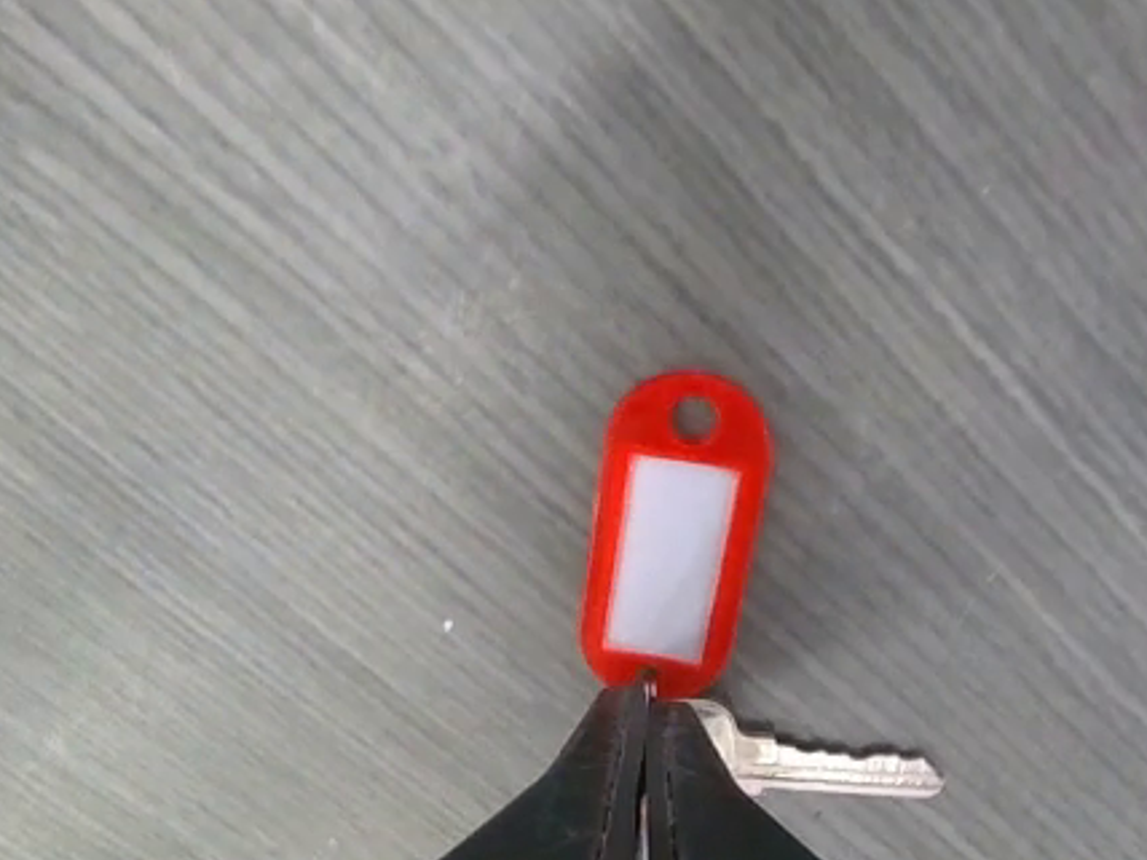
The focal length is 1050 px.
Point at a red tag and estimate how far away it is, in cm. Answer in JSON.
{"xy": [690, 456], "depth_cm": 13.3}
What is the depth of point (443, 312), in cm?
13.1
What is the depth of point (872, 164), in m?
0.121
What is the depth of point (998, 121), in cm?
11.9
